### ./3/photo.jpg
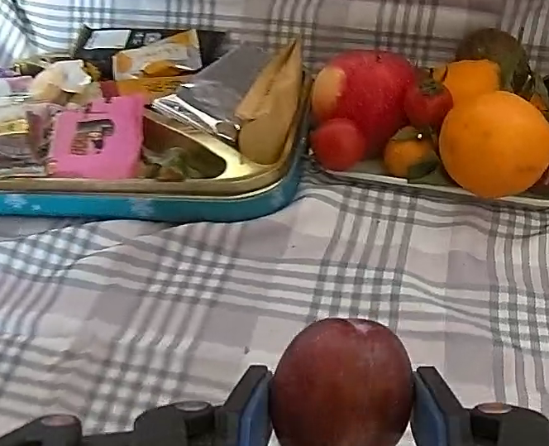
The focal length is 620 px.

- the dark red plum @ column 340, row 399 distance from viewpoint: 12.5 cm
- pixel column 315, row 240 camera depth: 38.1 cm
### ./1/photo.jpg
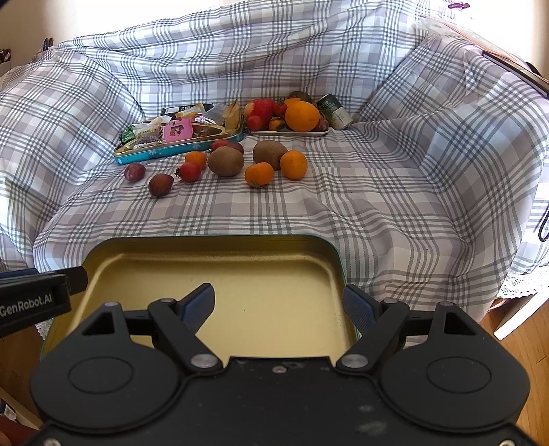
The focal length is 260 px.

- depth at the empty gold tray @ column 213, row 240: 29.5 cm
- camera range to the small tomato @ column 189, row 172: 39.6 cm
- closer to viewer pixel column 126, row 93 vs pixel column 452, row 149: pixel column 452, row 149
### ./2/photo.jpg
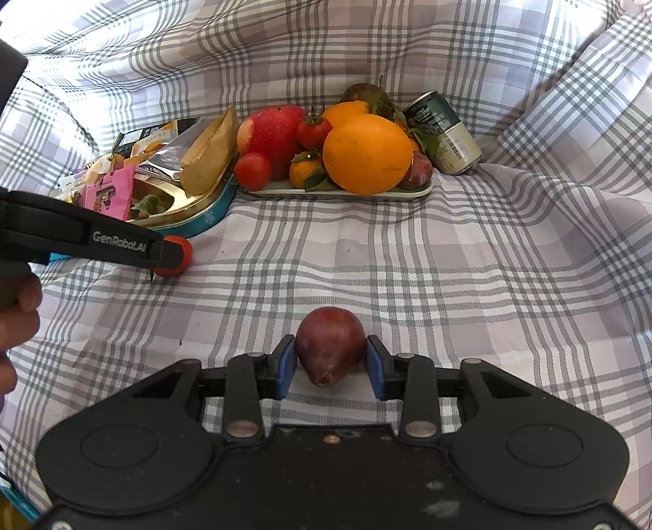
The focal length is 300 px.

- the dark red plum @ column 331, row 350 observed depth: 12.5 cm
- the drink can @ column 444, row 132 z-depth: 29.9 cm
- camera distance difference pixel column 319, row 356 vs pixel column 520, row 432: 7.6 cm
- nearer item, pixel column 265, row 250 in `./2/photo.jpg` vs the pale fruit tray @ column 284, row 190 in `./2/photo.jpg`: pixel column 265, row 250 in `./2/photo.jpg`
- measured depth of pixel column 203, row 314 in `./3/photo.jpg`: 34.0 cm
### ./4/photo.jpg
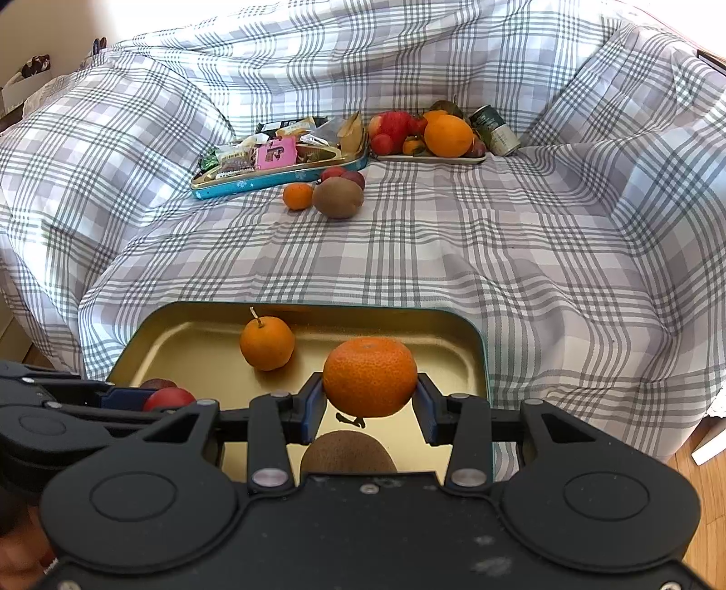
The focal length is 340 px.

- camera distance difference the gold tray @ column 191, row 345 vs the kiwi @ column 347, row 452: 12.0 cm
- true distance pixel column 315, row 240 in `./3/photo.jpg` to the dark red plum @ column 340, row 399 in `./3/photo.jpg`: 25.8 cm
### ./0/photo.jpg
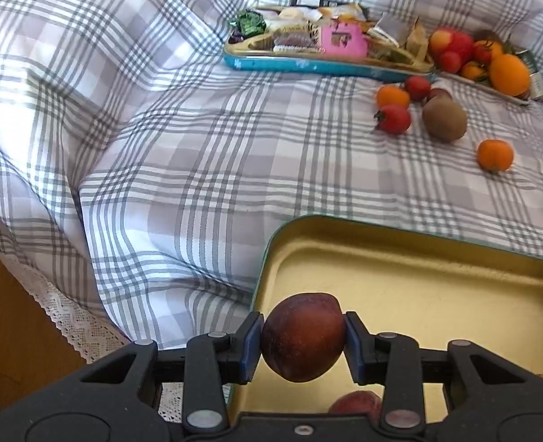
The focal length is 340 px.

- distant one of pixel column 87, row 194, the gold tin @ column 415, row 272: pixel column 87, row 194
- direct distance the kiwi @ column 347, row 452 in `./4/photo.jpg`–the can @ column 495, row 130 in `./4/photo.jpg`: 56.4 cm
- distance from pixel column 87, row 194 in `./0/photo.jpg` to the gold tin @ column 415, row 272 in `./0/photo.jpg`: 32.0 cm
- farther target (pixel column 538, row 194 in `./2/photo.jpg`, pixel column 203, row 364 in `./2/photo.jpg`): pixel column 538, row 194 in `./2/photo.jpg`
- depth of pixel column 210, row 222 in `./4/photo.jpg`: 43.8 cm
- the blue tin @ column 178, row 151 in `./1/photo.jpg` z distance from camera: 49.3 cm
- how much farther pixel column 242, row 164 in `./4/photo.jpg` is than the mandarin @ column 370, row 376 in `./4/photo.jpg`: 35.8 cm
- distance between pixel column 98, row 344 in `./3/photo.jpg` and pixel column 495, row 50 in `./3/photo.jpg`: 35.6 cm
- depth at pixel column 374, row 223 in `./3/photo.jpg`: 39.2 cm
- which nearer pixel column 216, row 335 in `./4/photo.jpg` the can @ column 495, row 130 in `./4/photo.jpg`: pixel column 216, row 335 in `./4/photo.jpg`
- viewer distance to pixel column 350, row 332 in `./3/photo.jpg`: 13.4 cm
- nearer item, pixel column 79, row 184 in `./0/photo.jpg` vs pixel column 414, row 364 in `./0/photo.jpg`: pixel column 414, row 364 in `./0/photo.jpg`
